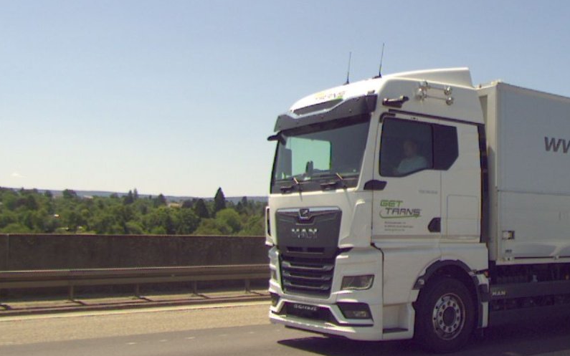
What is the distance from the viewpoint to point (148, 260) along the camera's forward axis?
1674cm

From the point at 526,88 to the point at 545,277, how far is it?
3.29m

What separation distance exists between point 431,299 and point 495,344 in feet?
4.79

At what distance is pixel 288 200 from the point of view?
32.6 ft

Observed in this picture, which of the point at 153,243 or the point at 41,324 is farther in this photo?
the point at 153,243

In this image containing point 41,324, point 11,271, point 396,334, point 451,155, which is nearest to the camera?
point 396,334

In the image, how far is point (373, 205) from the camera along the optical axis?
8.57 m

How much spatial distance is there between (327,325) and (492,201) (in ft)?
9.38

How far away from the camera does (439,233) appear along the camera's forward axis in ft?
29.6

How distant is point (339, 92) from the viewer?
963 cm

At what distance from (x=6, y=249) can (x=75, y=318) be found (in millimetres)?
3030

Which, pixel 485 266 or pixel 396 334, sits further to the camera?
pixel 485 266

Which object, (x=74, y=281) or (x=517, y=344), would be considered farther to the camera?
(x=74, y=281)

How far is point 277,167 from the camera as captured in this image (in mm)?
10536

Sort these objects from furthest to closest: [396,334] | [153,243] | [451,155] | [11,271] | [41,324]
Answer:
[153,243]
[11,271]
[41,324]
[451,155]
[396,334]

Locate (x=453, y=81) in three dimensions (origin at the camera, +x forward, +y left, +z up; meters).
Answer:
(9.82, -2.36, 1.31)

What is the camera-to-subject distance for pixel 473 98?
968 centimetres

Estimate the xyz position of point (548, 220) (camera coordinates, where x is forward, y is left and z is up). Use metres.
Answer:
(10.15, -3.91, -0.60)

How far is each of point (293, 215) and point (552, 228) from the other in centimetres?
389

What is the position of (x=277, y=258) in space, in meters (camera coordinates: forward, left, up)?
(10.21, 0.08, -1.10)

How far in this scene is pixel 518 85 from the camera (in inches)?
390

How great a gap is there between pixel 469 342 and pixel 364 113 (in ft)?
11.6

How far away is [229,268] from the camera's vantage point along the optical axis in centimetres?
1644
